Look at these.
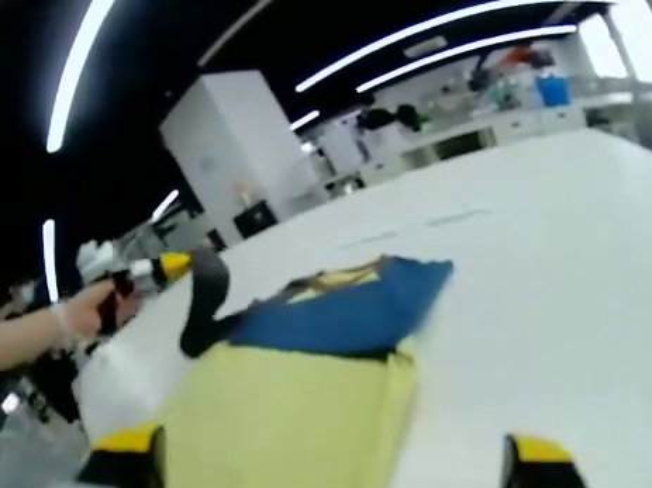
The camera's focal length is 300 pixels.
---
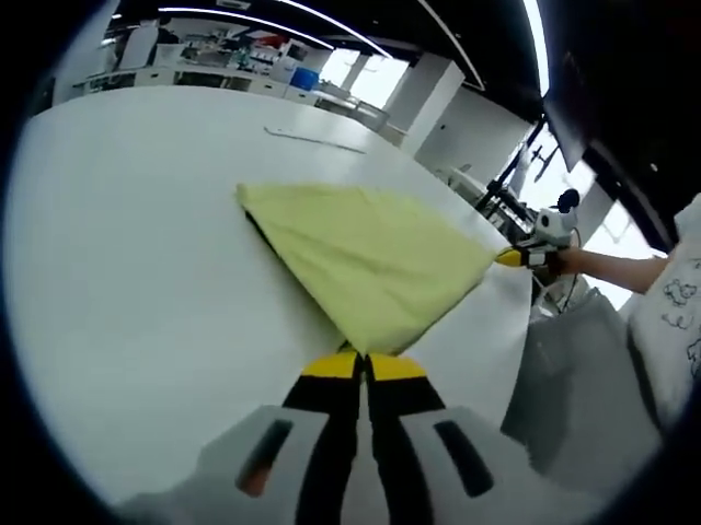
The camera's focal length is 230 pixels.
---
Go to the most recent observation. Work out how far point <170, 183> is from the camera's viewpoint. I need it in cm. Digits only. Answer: 16.9
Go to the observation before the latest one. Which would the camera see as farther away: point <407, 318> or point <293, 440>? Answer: point <407, 318>
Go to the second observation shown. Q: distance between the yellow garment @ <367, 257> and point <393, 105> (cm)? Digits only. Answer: 497.7
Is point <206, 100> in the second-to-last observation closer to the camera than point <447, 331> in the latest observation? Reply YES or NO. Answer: NO.
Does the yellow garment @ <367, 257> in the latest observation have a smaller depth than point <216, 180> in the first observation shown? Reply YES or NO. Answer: YES.
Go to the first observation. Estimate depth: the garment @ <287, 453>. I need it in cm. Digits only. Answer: 18.2
